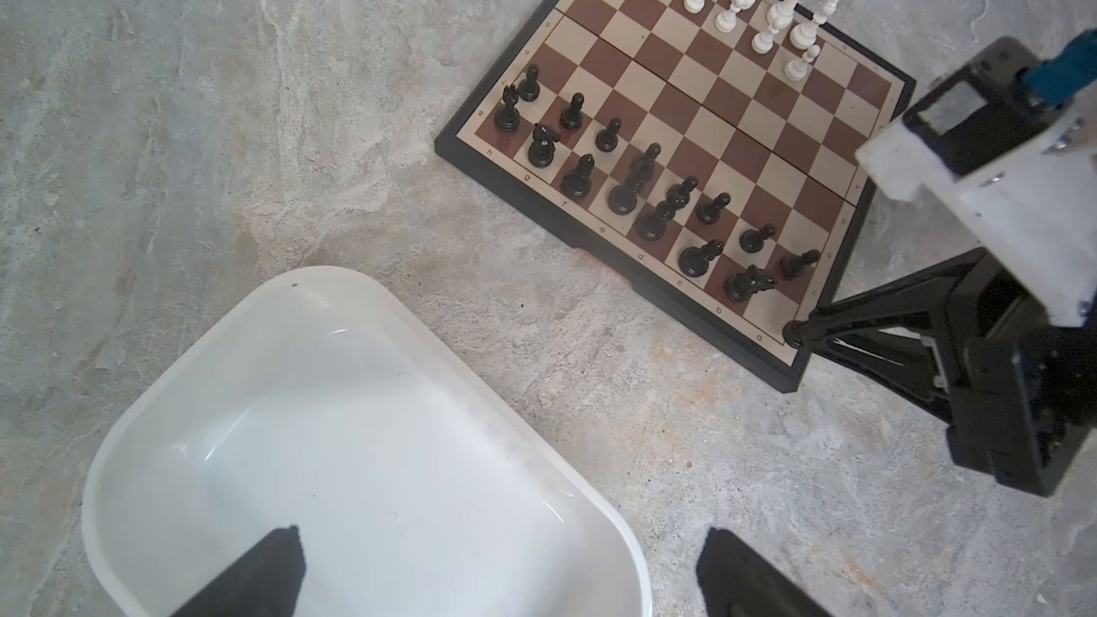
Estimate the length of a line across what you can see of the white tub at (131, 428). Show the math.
True span ≈ 21.2 cm
Opposite edges: (91, 464), (568, 464)
Apparent span = 568 − 91 = 477 px
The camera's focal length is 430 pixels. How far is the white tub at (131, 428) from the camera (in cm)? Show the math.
Distance from the camera = focal length × true span / apparent span = 430 × 21.2 / 477 = 19.1 cm
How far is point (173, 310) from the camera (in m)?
0.27
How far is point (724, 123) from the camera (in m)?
0.33
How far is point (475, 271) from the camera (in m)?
0.29
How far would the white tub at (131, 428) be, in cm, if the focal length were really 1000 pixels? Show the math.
Distance from the camera = focal length × true span / apparent span = 1000 × 21.2 / 477 = 44.4 cm
